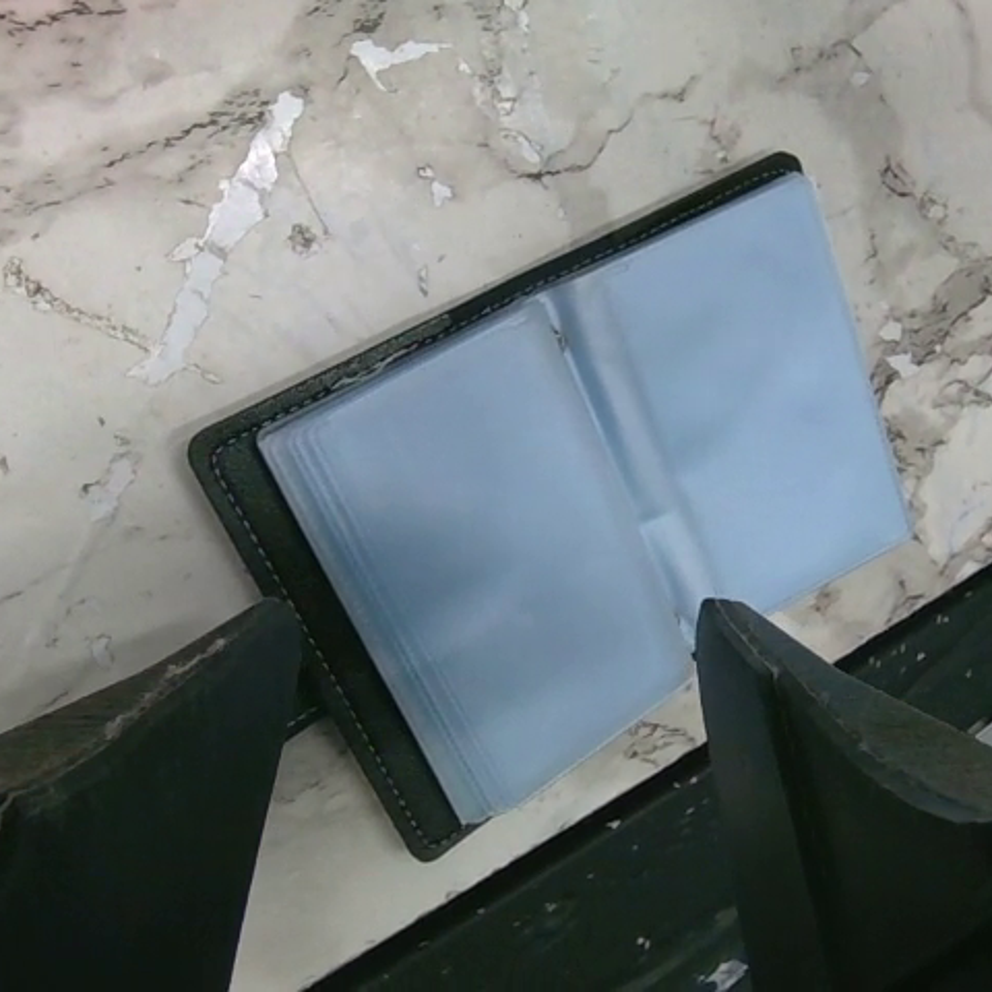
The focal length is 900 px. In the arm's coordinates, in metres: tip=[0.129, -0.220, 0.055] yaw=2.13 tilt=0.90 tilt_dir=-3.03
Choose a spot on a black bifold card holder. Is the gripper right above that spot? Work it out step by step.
Black bifold card holder: pixel (592, 455)
Going straight down, the gripper lands at: (423, 586)
Error right in the picture ≈ 0.039 m
Error up in the picture ≈ 0.025 m
Picture right, in the arm's axes = (cos(yaw), sin(yaw)) = (cos(2.13), sin(2.13)) = (-0.531, 0.848)
Picture up, in the arm's axes = (-sin(yaw), cos(yaw)) = (-0.848, -0.531)
Move = error right * picture right + error up * picture up = 0.039 * (-0.531, 0.848) + 0.025 * (-0.848, -0.531) = (-0.042, 0.020) m
New position = tip + move = (0.129, -0.220) + (-0.042, 0.020) = (0.087, -0.200) m
Length of the move = sqrt((-0.042)^2 + 0.020^2) = 0.047 m
Lined up (within 0.02 m)? 0.047 >= 0.02, so no
